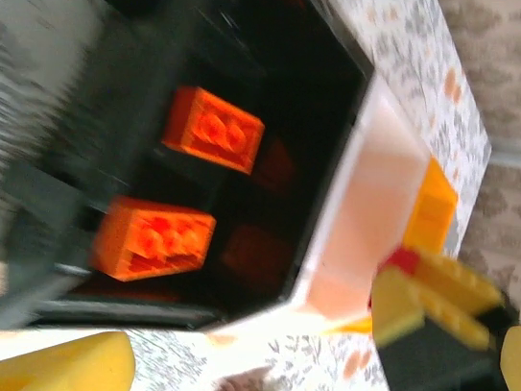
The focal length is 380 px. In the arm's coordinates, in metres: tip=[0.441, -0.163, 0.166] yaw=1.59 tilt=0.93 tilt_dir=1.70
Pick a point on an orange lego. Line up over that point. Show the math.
Orange lego: at (209, 129)
Going straight down, the gripper lands at: (70, 218)
Gap right in the picture ≈ 0.068 m
Gap up in the picture ≈ 0.036 m
Picture right, in the arm's axes = (cos(yaw), sin(yaw)) = (cos(1.59), sin(1.59)) = (-0.019, 1.000)
Picture up, in the arm's axes = (-sin(yaw), cos(yaw)) = (-1.000, -0.019)
Move = gap right × picture right + gap up × picture up = 0.068 × (-0.019, 1.000) + 0.036 × (-1.000, -0.019) = (-0.037, 0.067) m
Goal = tip + move = (0.441, -0.163) + (-0.037, 0.067) = (0.404, -0.096) m
Distance to move = √((-0.037)² + 0.067²) = 0.077 m
Lined up before the move (within 0.02 m)? 0.077 ≥ 0.02, so no
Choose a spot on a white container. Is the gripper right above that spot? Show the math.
White container: at (367, 207)
Going straight down, the gripper lands at: (70, 218)
Gap right in the picture ≈ 0.205 m
Gap up in the picture ≈ -0.048 m, after correcting for the viewing angle (in raw pixels, the point is above the landing spot)
Picture right, in the arm's axes = (cos(yaw), sin(yaw)) = (cos(1.59), sin(1.59)) = (-0.019, 1.000)
Picture up, in the arm's axes = (-sin(yaw), cos(yaw)) = (-1.000, -0.019)
Move = gap right × picture right + gap up × picture up = 0.205 × (-0.019, 1.000) + (-0.048) × (-1.000, -0.019) = (0.044, 0.206) m
Goal = tip + move = (0.441, -0.163) + (0.044, 0.206) = (0.485, 0.043) m
Distance to move = √(0.044² + 0.206²) = 0.211 m
Lined up (within 0.02 m)? 0.211 ≥ 0.02, so no
